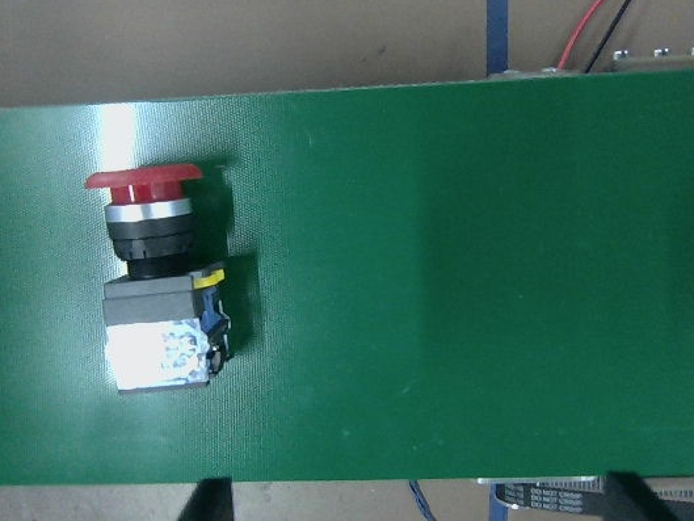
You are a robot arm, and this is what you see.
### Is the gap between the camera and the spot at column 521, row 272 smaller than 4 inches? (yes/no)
no

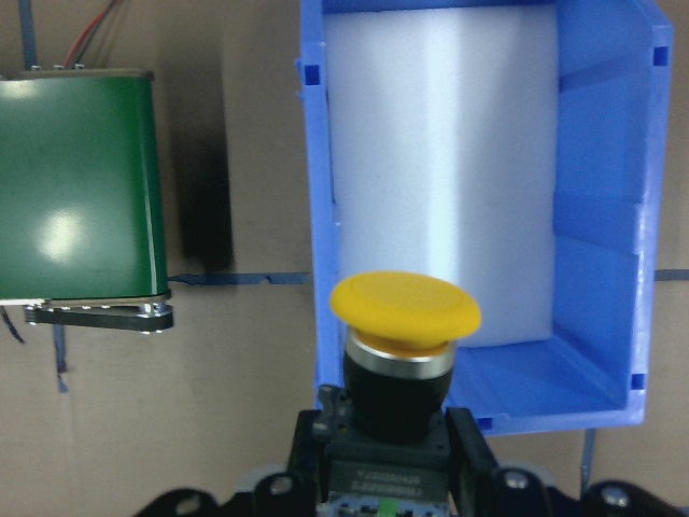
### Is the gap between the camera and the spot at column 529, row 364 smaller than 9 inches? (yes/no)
no

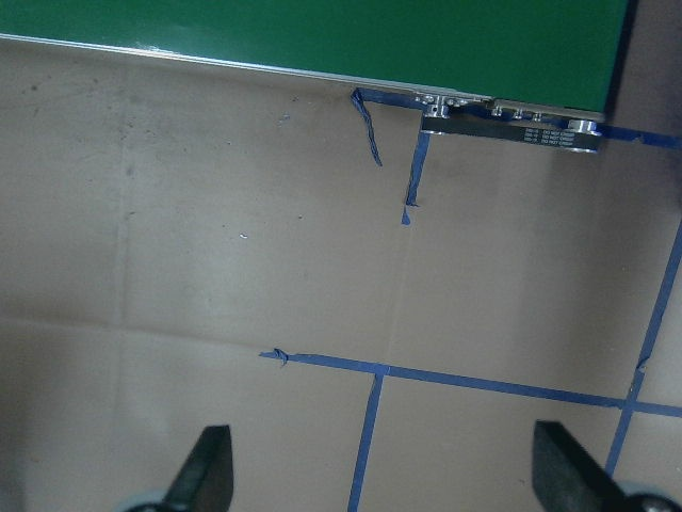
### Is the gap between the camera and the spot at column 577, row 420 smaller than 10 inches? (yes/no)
no

